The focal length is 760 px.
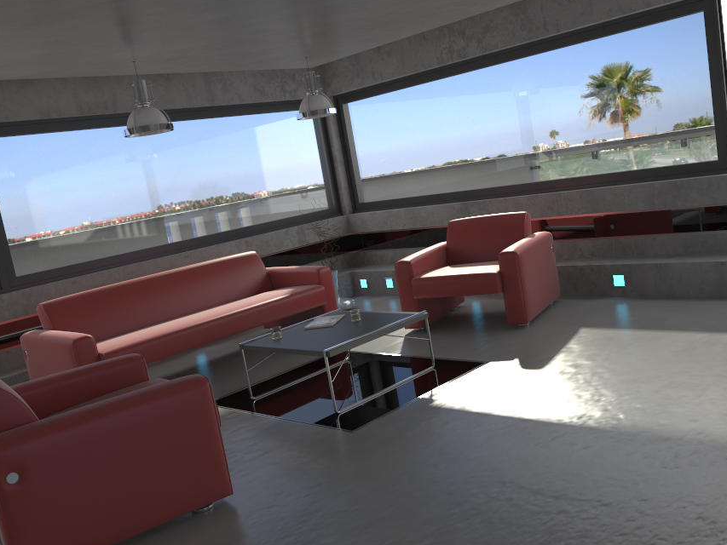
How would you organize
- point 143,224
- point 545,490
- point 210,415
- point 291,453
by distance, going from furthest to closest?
point 143,224
point 291,453
point 210,415
point 545,490

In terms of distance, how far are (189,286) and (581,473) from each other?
4.56 m

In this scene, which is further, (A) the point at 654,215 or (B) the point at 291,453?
(A) the point at 654,215

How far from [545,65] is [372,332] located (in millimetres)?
3813

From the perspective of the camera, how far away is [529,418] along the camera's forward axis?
13.9 ft

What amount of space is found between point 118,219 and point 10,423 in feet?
14.9

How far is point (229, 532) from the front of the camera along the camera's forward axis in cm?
349

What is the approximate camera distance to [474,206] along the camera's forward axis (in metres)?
8.23

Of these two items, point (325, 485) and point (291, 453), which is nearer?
point (325, 485)

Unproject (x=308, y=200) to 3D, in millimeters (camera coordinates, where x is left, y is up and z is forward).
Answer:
(678, 896, 9433)

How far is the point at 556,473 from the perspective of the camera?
3.50m

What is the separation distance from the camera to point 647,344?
5.24m

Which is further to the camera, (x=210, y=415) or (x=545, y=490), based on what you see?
(x=210, y=415)

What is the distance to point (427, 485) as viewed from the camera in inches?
142

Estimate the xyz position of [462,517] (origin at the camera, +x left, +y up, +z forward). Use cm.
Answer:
(-43, -106, 324)

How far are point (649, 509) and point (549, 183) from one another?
5.06 m

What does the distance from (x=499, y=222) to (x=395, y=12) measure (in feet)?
7.35

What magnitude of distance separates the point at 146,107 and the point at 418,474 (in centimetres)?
374

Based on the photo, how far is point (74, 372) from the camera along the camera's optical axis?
14.3 ft

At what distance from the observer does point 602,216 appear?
7.19 meters

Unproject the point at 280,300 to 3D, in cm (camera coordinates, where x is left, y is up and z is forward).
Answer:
(74, -25, 678)

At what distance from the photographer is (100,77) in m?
7.42

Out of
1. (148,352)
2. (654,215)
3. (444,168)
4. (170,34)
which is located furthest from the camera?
(444,168)
